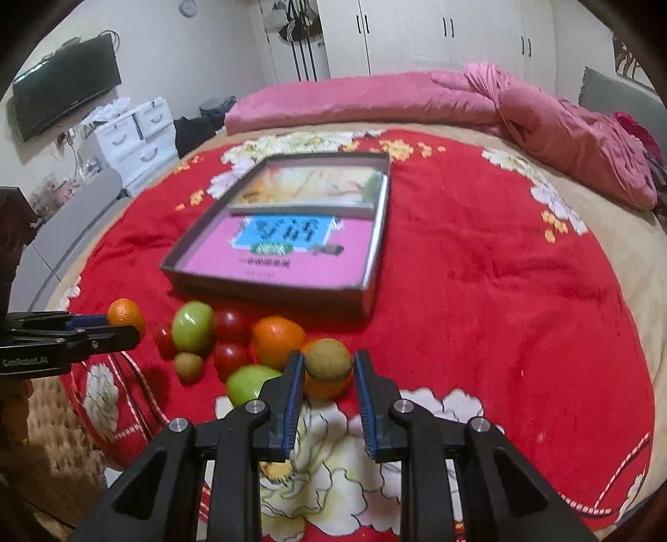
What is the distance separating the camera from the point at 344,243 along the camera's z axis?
270mm

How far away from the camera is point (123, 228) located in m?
0.388

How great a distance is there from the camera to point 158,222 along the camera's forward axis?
1.214 ft

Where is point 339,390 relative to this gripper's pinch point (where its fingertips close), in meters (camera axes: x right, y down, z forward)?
(0.005, 0.031, 0.037)

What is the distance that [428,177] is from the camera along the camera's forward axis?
340 mm

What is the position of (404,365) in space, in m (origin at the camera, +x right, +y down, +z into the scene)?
(0.053, 0.053, 0.171)

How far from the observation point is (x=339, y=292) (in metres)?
0.189

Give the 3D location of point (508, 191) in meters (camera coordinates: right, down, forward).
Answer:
(0.265, -0.149, 0.292)

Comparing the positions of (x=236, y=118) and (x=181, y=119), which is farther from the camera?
(x=181, y=119)

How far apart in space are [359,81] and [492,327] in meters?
0.909

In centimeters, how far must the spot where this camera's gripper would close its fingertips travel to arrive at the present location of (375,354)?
6.3

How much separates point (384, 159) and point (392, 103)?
396mm

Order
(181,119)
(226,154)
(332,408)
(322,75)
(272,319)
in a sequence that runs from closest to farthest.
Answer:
(332,408) → (272,319) → (226,154) → (181,119) → (322,75)

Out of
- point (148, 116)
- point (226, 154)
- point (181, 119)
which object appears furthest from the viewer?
point (181, 119)

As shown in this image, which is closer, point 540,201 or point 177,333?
point 177,333

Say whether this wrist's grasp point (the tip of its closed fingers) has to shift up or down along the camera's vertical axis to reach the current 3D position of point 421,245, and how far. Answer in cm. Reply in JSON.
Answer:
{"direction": "up", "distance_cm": 8.4}

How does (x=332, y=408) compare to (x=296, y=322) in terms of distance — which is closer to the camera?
(x=332, y=408)

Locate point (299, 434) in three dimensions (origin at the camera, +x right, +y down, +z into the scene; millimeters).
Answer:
(-21, 98, 155)

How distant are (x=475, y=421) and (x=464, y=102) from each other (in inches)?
32.56

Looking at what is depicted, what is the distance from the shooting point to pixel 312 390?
0.537 feet

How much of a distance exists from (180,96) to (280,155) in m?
2.132

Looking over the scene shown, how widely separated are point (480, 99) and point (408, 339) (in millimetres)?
795

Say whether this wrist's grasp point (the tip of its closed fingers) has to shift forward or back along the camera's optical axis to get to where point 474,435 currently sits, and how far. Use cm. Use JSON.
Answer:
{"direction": "back", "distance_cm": 7.3}

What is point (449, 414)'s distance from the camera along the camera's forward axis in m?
0.140

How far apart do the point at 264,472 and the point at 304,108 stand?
0.865 meters

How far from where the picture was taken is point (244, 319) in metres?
0.209

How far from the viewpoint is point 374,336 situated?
193 mm
